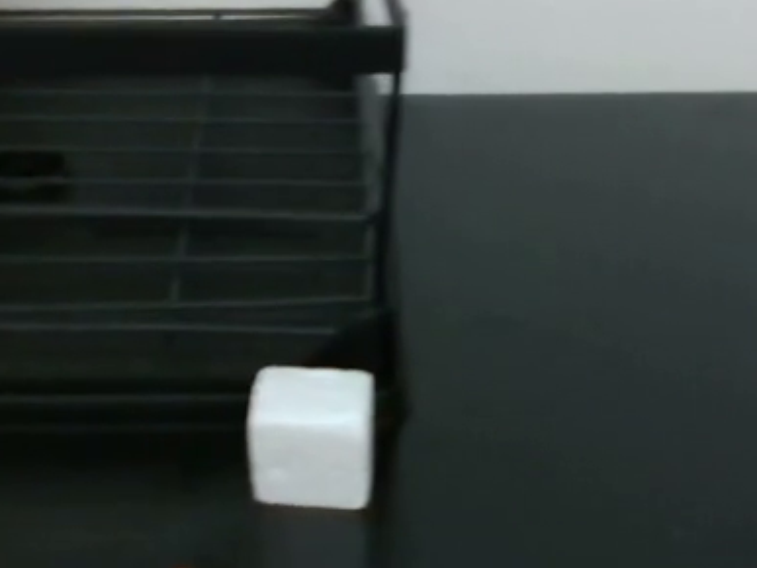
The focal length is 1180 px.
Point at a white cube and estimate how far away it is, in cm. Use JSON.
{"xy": [310, 426], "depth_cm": 35.3}
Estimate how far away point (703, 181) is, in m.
0.540
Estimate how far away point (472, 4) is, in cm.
62.0
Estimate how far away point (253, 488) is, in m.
0.373
